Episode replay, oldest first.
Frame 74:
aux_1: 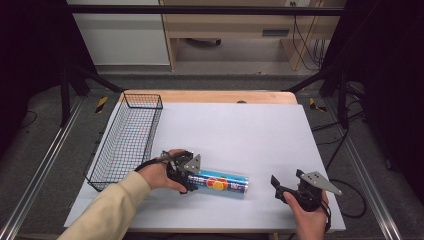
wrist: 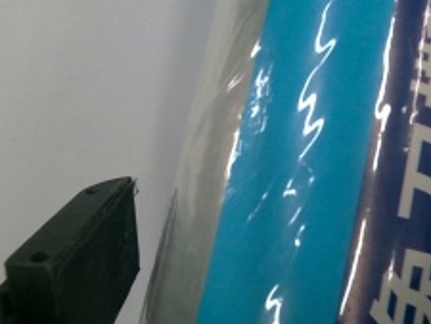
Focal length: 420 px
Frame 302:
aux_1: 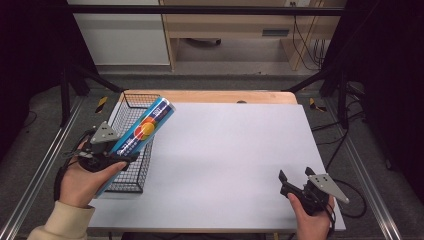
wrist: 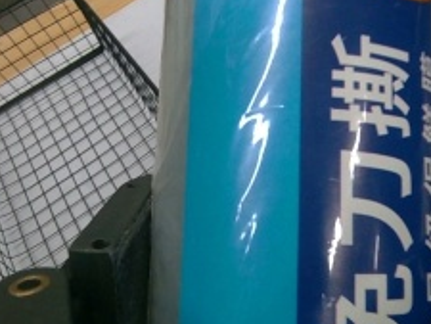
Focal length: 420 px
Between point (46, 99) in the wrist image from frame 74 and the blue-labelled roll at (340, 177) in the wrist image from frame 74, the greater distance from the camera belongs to point (46, 99) in the wrist image from frame 74.
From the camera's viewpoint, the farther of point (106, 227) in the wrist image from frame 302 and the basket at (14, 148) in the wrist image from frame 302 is the basket at (14, 148) in the wrist image from frame 302.
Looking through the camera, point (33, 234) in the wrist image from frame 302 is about 32.5 cm away.
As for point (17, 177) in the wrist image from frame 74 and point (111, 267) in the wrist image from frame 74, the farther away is point (17, 177) in the wrist image from frame 74.
